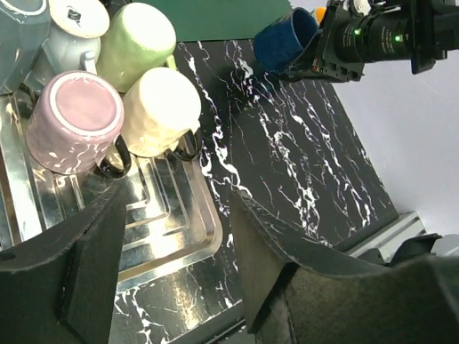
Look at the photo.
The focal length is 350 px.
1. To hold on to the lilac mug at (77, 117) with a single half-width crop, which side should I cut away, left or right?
Right.
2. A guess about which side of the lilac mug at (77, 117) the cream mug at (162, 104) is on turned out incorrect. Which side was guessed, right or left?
Left.
